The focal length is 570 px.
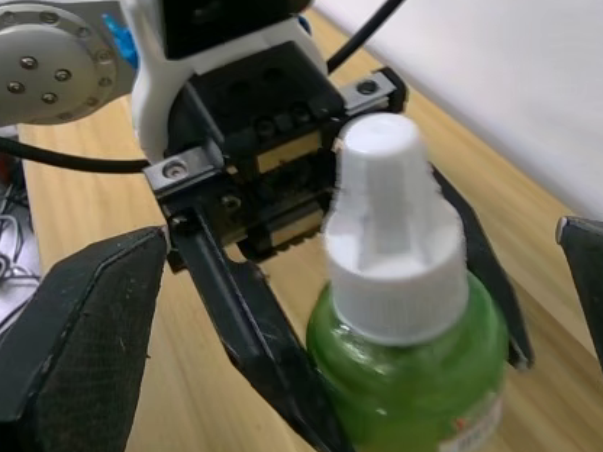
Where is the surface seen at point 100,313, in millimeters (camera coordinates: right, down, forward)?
(-26, 11, 76)

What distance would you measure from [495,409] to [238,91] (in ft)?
0.32

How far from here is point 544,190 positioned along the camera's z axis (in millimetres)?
315

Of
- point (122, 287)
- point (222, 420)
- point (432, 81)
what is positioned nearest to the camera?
point (122, 287)

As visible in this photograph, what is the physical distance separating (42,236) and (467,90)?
29.2cm

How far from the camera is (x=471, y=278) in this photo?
0.12m

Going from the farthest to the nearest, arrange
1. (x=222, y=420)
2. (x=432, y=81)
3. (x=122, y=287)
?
(x=432, y=81)
(x=222, y=420)
(x=122, y=287)

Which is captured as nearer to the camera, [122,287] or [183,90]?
[122,287]

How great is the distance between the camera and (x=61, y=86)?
0.20 meters

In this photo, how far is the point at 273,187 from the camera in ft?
0.51

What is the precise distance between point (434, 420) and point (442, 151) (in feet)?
0.85

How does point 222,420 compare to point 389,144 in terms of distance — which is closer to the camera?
point 389,144

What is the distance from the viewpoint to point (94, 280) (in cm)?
7.7

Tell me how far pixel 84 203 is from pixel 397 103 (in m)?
0.29

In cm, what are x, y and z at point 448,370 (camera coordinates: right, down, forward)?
(2.9, 2.8, 11.3)

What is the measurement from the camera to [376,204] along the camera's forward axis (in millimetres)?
96

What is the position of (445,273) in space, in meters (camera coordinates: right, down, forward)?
(0.026, 0.009, 0.103)

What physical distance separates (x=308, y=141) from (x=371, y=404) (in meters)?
0.07

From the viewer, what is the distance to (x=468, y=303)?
4.58 inches

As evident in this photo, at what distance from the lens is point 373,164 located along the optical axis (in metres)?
0.09

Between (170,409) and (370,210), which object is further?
(170,409)

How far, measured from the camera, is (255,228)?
0.524 ft

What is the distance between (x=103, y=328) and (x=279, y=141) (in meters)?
0.08
